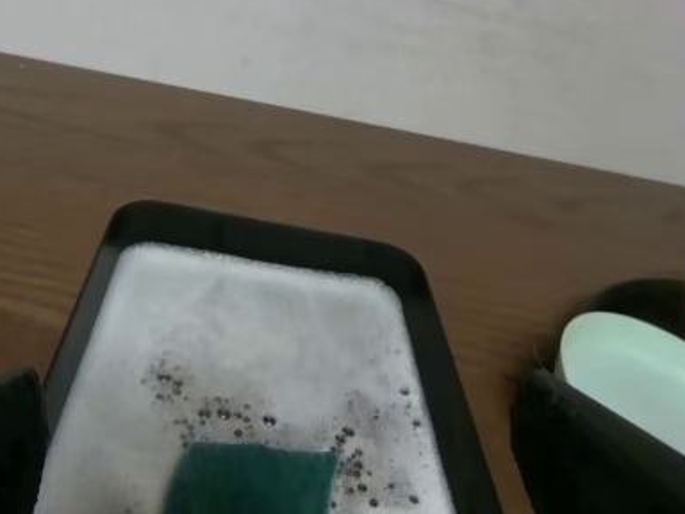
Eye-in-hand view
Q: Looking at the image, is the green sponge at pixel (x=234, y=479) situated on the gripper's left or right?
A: Left
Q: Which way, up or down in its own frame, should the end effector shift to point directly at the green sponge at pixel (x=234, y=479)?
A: Down
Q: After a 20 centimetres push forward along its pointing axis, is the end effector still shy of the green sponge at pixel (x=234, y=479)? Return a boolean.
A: False
